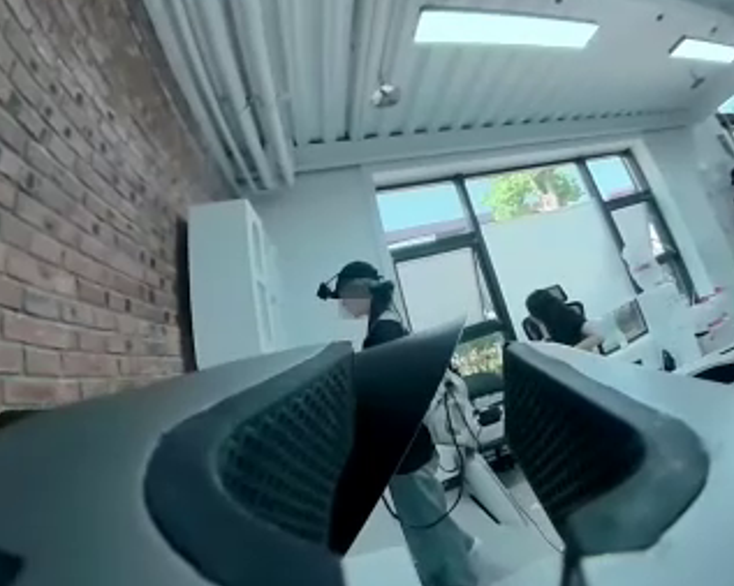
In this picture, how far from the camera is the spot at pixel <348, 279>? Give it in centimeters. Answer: approx. 147.9 centimeters
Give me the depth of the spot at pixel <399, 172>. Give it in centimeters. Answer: approx. 295.8 centimeters
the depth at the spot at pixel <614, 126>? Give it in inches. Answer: approx. 124.7 inches
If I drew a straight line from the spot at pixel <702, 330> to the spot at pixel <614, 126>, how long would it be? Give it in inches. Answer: approx. 99.5 inches
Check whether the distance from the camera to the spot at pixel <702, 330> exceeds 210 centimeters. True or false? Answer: true
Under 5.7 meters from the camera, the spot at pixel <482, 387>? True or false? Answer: true
